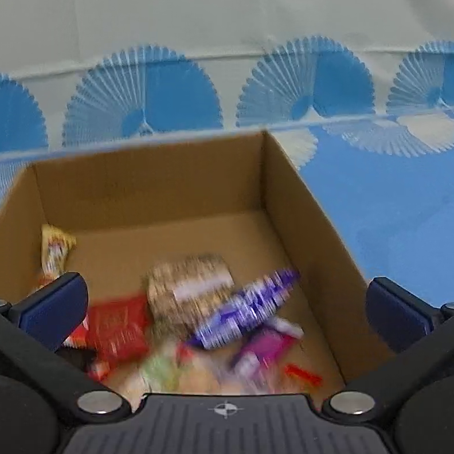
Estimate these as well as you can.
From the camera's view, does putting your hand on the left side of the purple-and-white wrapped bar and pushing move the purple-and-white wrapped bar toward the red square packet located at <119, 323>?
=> no
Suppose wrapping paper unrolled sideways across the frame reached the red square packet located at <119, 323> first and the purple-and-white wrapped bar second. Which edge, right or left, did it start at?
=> left
